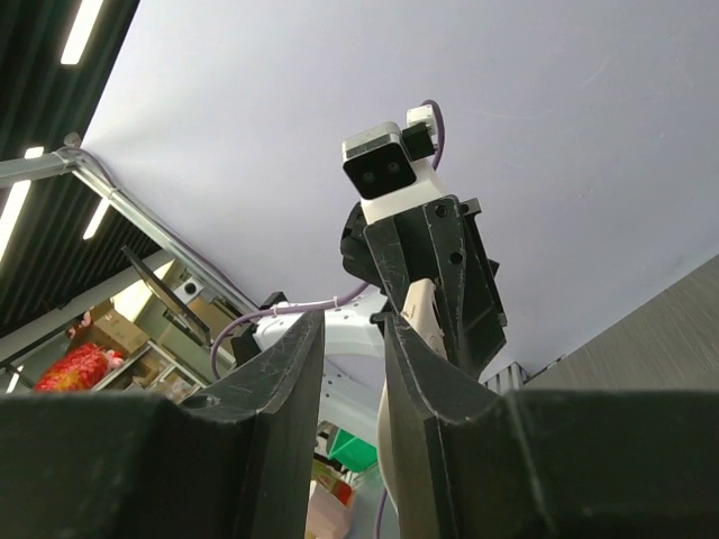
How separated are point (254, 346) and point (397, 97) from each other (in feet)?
1.45

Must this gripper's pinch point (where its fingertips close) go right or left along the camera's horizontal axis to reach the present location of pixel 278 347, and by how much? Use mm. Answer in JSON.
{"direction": "left", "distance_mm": 17}

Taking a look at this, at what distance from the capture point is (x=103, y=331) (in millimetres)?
4158

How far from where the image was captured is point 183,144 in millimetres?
816

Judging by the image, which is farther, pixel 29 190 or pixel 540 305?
pixel 29 190

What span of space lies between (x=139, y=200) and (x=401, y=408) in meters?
0.94

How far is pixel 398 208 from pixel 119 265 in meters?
5.01

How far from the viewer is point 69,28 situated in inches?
85.02

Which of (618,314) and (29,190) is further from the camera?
(29,190)

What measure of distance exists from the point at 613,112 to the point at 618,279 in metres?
0.27

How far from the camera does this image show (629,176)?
0.67 m

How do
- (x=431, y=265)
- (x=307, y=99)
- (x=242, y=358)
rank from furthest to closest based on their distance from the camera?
(x=307, y=99) → (x=242, y=358) → (x=431, y=265)

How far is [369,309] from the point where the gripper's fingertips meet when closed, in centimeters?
29.9

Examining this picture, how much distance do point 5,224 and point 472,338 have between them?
347.8 centimetres

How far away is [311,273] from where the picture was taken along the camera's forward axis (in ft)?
2.84

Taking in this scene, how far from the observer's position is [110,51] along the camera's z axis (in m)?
2.54

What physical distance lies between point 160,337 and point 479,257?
4.68m

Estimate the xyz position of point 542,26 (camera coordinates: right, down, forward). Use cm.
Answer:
(25.4, -34.1, 61.2)

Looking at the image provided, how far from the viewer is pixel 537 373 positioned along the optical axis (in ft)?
2.59

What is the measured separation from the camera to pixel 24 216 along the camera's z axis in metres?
2.99

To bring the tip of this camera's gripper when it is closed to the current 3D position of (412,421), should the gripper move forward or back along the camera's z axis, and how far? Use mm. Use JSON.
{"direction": "back", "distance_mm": 79}

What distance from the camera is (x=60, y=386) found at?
354.1 centimetres

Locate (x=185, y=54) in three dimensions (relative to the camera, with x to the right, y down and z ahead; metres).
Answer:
(-0.299, -0.366, 0.743)

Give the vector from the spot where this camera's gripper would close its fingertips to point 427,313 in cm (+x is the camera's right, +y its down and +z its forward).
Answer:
(3.7, 0.5, 7.6)

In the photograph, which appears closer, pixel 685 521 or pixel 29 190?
pixel 685 521

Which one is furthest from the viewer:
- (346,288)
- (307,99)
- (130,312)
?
(130,312)

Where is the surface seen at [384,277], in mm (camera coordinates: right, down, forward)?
(15, 6, 278)
